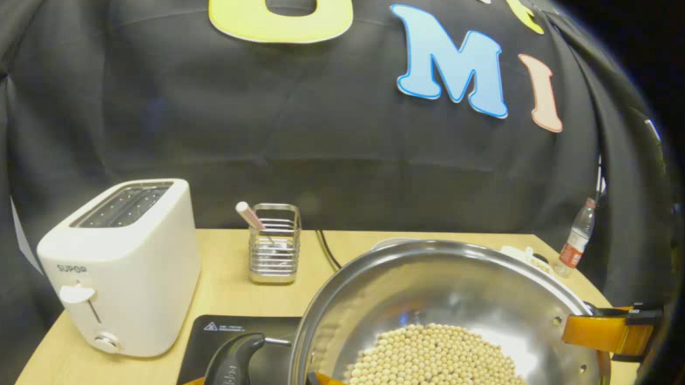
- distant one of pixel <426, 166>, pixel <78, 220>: pixel <426, 166>
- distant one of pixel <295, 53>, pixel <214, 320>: pixel <295, 53>
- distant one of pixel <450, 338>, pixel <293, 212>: pixel <293, 212>
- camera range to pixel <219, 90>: 50.2 cm
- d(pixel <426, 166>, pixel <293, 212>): 39.9 cm
